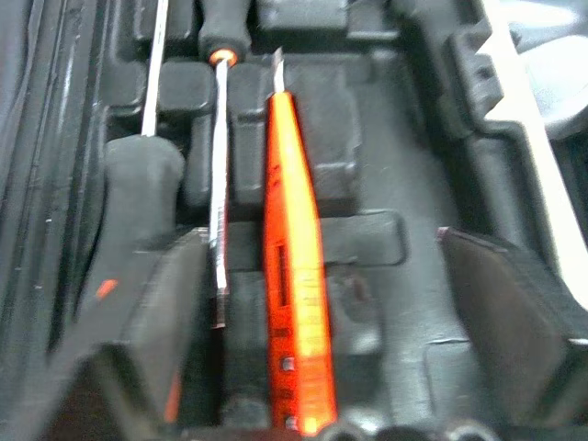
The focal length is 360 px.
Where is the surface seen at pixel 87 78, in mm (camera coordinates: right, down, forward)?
(-65, -46, 114)

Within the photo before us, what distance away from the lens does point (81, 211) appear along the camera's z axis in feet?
0.33

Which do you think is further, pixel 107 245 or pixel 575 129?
pixel 575 129

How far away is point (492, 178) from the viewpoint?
11.5 cm

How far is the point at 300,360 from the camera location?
0.09 metres

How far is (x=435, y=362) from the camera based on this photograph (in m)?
0.11

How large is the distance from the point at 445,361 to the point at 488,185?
5.7 cm

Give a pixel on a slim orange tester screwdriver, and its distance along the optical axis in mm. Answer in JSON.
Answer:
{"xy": [294, 276], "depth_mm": 94}

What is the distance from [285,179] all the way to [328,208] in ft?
0.07

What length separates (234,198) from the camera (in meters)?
0.11

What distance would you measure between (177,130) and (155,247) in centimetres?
5.2

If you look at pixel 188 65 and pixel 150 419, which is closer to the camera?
pixel 150 419

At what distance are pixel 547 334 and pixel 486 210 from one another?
60 mm

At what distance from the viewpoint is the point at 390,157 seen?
0.13 m

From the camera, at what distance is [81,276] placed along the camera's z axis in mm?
95

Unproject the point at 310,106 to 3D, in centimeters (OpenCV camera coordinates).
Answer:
(0.5, -3.8, 11.9)

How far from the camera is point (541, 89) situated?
0.477 feet

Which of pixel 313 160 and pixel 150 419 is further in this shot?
pixel 313 160
